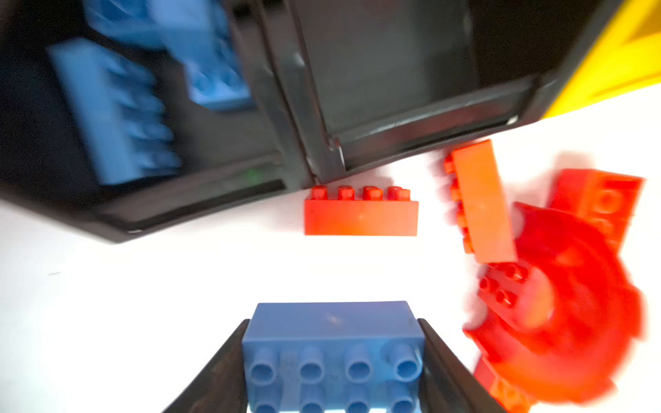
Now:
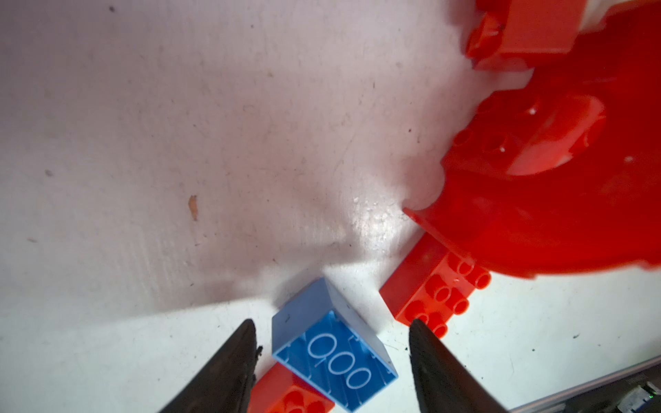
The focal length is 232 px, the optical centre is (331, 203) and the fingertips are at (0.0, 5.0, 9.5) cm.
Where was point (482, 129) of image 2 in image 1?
[494, 281]
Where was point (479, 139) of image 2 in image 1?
[493, 290]
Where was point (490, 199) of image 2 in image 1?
[511, 335]
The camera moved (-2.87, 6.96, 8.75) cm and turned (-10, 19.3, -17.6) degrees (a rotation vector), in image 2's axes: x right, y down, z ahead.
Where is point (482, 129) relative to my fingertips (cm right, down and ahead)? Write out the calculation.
Same point in image 1: (494, 281)
Lens distortion: small, but non-square pixels can throw off triangulation
Estimated depth ≈ 9.8 cm
Right of the camera ≈ 6.4 cm
Down from the camera ≈ -2.9 cm
From the fingertips = (right, down, depth) − fingertips = (6.4, -2.9, 9.8) − (0.0, 5.0, 9.5) = (6.4, -7.9, 0.3) cm
Between the fingers? no
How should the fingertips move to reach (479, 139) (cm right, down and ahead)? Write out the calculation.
Same point in image 1: (493, 290)
Lens distortion: small, but non-square pixels can throw off triangulation
Estimated depth ≈ 9.6 cm
Right of the camera ≈ 6.2 cm
Down from the camera ≈ -2.5 cm
From the fingertips = (right, down, depth) − fingertips = (6.2, -2.5, 9.6) − (0.0, 5.0, 9.5) = (6.2, -7.5, 0.1) cm
Between the fingers? no
